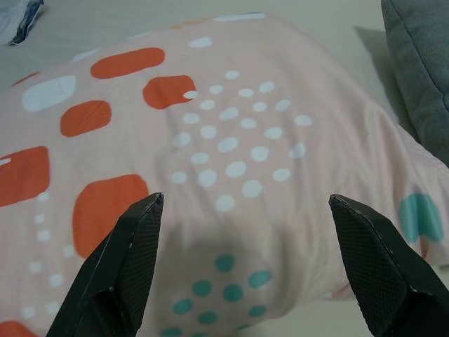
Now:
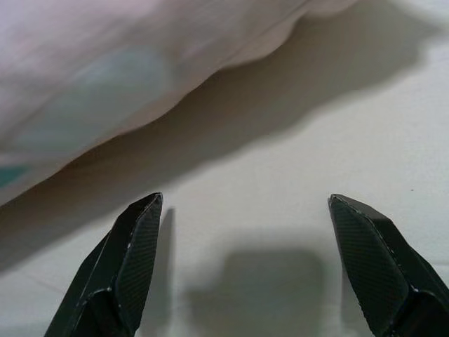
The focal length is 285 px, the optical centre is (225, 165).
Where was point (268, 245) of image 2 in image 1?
out of view
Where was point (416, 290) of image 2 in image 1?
on the gripper
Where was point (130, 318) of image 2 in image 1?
on the gripper
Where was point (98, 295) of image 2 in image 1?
on the gripper
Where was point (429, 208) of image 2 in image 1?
out of view
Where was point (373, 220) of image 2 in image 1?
on the gripper
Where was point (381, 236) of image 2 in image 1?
on the gripper
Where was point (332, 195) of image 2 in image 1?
on the gripper
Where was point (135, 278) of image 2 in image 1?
on the gripper
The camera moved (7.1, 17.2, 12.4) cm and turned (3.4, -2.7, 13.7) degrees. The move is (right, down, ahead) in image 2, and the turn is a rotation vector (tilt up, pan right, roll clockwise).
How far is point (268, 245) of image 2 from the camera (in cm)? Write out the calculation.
In image 1: out of view, so can't triangulate
Depth by eye ≈ 11.9 cm
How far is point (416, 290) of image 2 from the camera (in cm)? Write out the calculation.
In image 1: it moves with the camera, so can't triangulate
Depth by eye ≈ 6.4 cm
